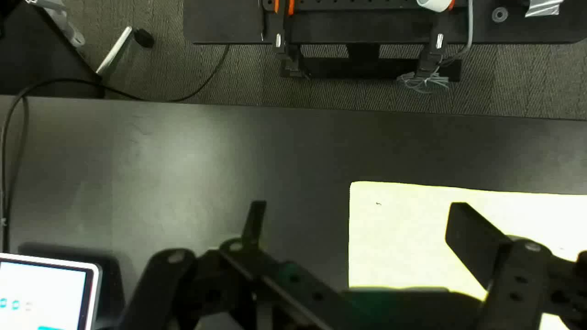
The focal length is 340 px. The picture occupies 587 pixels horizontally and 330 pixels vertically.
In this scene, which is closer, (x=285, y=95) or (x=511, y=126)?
(x=511, y=126)

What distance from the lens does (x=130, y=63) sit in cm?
147.2

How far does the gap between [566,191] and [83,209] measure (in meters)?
0.851

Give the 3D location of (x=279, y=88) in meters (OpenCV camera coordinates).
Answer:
(-0.057, -0.308, 1.314)

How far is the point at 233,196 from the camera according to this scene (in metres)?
0.608

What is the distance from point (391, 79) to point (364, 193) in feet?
2.440

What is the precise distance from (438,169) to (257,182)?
299mm

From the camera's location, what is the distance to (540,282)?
9.0 centimetres

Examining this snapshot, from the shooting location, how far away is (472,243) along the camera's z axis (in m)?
0.139

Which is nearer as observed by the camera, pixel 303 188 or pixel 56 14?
pixel 303 188

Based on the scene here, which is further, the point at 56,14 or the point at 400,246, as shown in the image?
the point at 56,14

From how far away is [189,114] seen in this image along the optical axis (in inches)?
24.10

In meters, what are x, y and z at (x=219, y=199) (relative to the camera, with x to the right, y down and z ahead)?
(-0.138, 0.060, 0.615)

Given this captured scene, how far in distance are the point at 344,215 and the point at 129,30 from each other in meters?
1.321

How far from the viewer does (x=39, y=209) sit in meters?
0.718

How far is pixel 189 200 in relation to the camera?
0.631m

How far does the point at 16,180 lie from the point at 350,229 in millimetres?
713

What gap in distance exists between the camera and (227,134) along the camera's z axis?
1.963 feet

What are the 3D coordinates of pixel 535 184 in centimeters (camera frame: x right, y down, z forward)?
(35.2, 2.6, 49.3)

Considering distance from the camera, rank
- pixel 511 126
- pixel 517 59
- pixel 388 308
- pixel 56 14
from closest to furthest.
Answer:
pixel 388 308 → pixel 511 126 → pixel 517 59 → pixel 56 14

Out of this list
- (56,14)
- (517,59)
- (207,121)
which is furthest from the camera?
(56,14)

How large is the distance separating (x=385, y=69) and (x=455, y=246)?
105.7cm

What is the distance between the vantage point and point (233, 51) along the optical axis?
4.441ft
